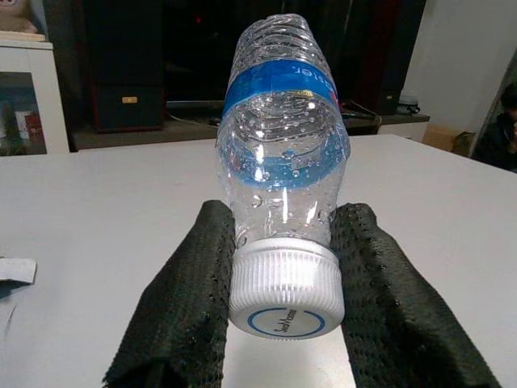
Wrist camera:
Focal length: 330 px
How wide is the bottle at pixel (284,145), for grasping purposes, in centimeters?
4.3 centimeters, roughly.
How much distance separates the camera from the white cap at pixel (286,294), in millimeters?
Its depth is about 75 millimeters.
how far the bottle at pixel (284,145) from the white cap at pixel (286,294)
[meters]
Roughly 0.054 meters.
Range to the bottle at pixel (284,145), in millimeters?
Maybe 112 millimeters.
